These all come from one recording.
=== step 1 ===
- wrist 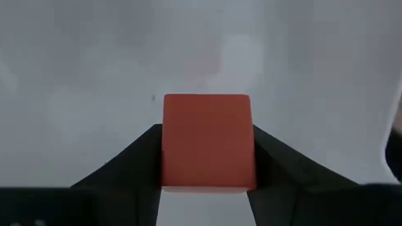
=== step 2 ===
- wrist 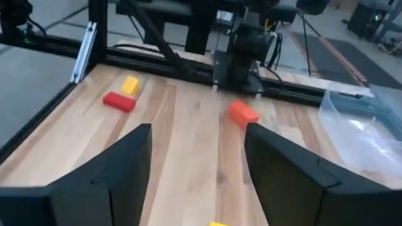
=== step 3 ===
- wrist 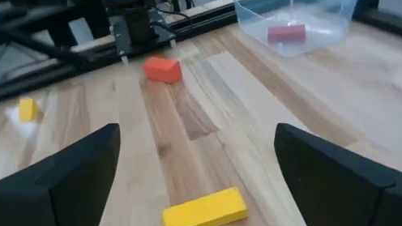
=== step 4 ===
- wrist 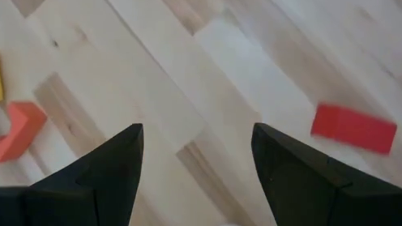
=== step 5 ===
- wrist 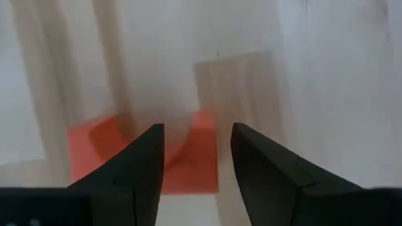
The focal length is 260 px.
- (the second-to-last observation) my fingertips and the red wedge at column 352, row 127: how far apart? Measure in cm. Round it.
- 18 cm
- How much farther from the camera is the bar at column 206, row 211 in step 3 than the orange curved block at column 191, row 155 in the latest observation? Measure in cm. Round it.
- 13 cm
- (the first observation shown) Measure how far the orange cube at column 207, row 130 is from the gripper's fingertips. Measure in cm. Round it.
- 3 cm
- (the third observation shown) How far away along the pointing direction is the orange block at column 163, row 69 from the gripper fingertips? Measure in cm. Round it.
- 33 cm
